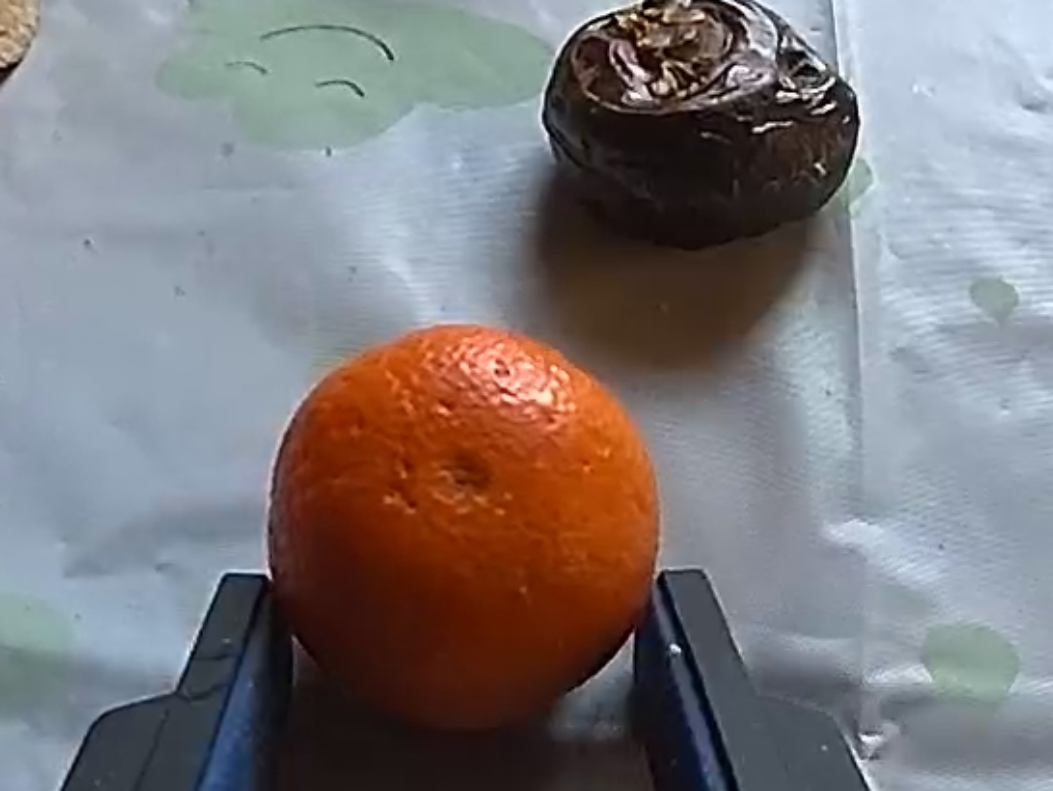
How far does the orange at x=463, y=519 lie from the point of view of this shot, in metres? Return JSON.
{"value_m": 0.101}
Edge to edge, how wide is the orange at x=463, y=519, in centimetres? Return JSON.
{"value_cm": 3.8}
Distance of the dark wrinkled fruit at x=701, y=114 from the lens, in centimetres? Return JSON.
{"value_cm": 14.9}
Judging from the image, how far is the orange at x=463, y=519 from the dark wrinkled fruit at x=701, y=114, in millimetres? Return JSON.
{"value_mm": 71}
